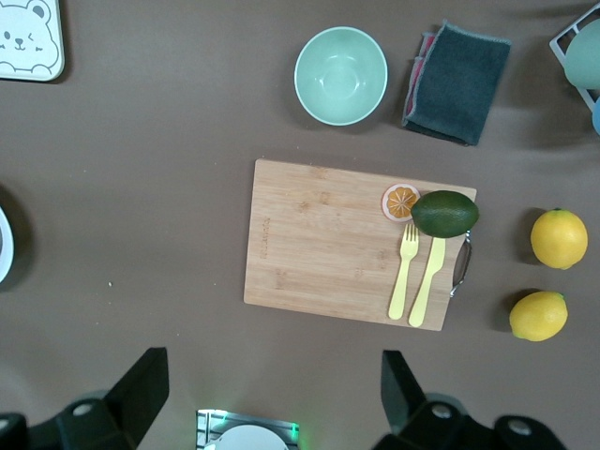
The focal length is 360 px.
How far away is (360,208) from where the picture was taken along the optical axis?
54.6cm

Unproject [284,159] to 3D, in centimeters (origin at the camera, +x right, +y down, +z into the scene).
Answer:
(-2.7, -10.1, 55.2)

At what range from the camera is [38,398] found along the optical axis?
27.97 inches

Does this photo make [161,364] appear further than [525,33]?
No

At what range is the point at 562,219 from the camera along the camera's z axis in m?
0.499

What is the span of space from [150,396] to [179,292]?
51.9 centimetres

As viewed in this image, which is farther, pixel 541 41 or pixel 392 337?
pixel 392 337

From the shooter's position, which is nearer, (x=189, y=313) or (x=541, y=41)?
(x=541, y=41)

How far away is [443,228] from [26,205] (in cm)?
66.7

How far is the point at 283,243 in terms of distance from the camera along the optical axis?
57.1 centimetres

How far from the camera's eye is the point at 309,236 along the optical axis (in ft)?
1.851

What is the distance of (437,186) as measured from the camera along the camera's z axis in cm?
53.3

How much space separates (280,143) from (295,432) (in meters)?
0.532

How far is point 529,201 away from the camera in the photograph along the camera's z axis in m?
0.538

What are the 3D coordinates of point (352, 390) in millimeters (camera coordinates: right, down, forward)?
(89, 293, 647)

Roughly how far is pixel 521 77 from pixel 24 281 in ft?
2.856

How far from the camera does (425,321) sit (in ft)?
1.919
